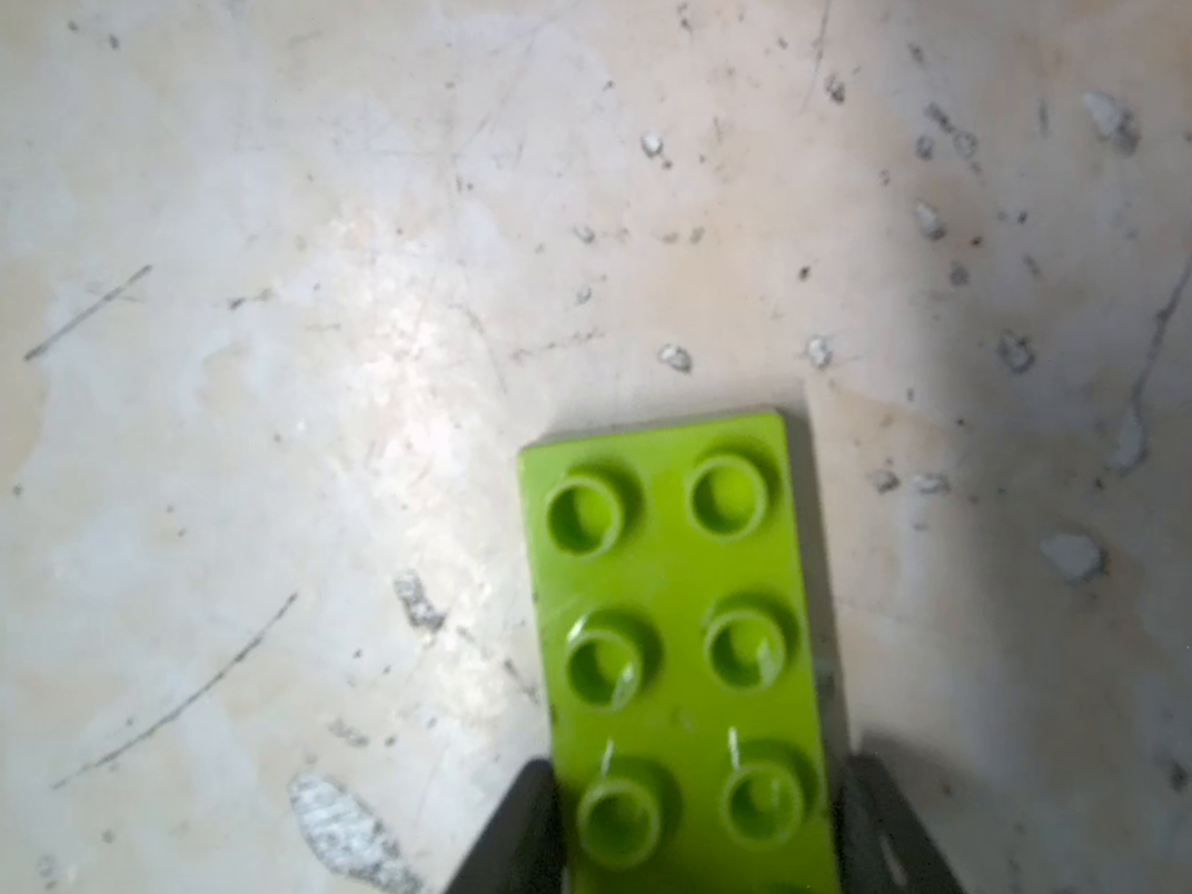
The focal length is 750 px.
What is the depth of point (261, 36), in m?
0.095
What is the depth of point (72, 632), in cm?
9.7
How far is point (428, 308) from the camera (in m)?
0.095
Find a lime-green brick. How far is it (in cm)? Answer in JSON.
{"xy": [665, 565], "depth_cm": 8.6}
